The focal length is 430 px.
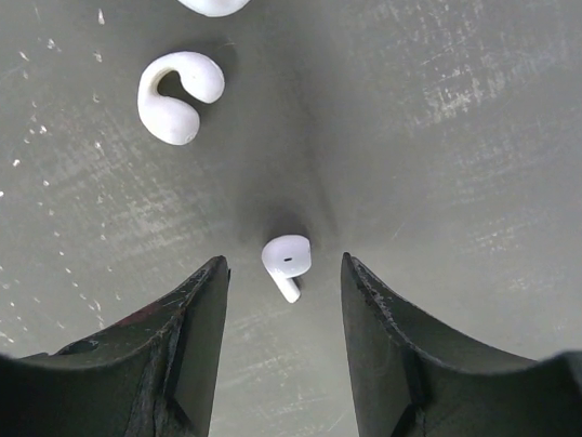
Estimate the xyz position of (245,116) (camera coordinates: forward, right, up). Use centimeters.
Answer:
(13.5, -1.5, 3.3)

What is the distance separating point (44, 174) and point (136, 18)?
6.5 centimetres

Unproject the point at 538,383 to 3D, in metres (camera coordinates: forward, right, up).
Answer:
(0.039, 0.023, -0.015)

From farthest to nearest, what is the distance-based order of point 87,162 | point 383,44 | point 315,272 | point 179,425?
point 315,272
point 87,162
point 383,44
point 179,425

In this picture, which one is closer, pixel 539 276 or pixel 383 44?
pixel 383 44

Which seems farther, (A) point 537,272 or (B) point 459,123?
(A) point 537,272

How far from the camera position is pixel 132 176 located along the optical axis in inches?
5.78

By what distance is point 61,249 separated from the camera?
164 millimetres

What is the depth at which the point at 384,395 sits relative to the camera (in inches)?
3.26

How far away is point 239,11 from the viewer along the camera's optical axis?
119 millimetres

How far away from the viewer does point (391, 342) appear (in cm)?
7.9

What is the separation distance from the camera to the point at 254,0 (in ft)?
0.385

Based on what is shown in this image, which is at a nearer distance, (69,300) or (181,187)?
(181,187)

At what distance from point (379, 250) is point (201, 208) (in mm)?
67

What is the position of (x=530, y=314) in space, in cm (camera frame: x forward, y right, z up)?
(17.4, 9.9, -4.0)

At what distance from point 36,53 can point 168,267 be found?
0.085 m

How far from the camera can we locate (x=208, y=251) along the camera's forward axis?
16.2cm

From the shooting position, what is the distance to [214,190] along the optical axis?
0.149 metres

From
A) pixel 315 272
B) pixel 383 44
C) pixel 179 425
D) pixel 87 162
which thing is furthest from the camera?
pixel 315 272

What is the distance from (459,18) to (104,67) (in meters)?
0.106

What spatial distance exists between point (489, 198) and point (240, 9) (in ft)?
0.339

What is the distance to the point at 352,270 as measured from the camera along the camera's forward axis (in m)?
0.126

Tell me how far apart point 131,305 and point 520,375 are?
0.164 meters
